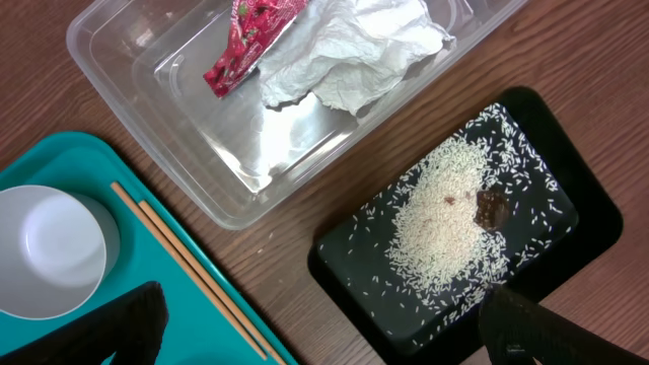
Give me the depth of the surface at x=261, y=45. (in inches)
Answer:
11.6 inches
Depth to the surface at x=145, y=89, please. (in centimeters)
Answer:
31.4 centimeters
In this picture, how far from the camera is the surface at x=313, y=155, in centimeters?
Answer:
33.7 centimeters
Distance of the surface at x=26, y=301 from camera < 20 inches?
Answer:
yes
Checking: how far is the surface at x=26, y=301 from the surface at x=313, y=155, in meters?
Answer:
0.298 meters
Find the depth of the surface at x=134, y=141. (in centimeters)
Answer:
32.9 centimeters
